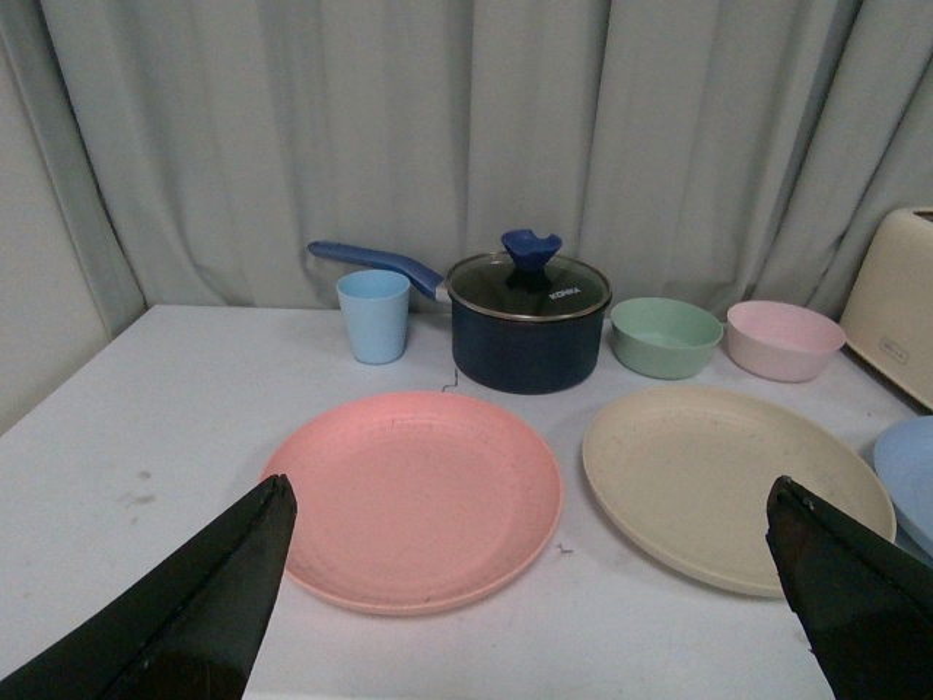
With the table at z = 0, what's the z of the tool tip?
The drop is 26.0 cm.

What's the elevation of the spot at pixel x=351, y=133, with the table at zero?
Its height is 22.4 cm.

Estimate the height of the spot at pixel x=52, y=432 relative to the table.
It's 0.0 cm up.

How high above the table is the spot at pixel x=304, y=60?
It's 29.0 cm up.

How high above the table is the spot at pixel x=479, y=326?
Its height is 7.1 cm.

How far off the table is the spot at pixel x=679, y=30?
Its height is 31.9 cm.

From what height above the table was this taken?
It's 33.0 cm up.

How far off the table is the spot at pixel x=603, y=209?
Its height is 14.7 cm.

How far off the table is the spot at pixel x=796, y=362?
Its height is 2.5 cm.

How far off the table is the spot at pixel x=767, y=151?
It's 21.2 cm up.

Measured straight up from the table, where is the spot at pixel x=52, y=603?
It's 0.0 cm up.

